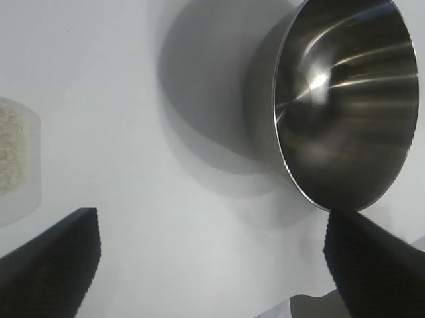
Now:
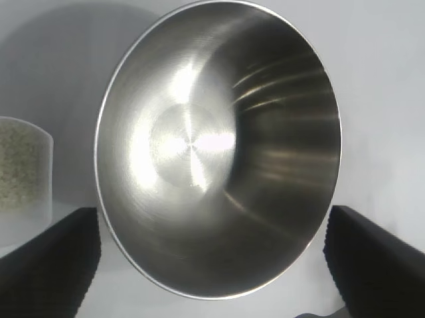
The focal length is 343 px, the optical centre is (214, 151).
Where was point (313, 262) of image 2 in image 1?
[306, 244]
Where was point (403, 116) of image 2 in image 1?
hidden
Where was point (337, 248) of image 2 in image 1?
on the gripper
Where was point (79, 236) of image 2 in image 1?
on the gripper
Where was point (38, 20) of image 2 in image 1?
out of view
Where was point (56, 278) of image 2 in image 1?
on the gripper
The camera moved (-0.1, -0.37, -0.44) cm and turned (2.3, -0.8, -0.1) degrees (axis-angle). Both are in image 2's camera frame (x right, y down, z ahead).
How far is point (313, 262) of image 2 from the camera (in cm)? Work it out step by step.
Same point in image 1: (306, 244)
Lens distortion: small
Corrected for the turn = (306, 244) rotated by (-2.3, 0.8, 0.1) degrees = (312, 260)
Disparity in y = 260 − 262 = -2 px, too small to triangulate
Depth by eye ≈ 42.7 cm
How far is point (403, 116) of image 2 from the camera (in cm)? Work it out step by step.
Same point in image 1: hidden, so can't triangulate
Depth by eye ≈ 46.2 cm
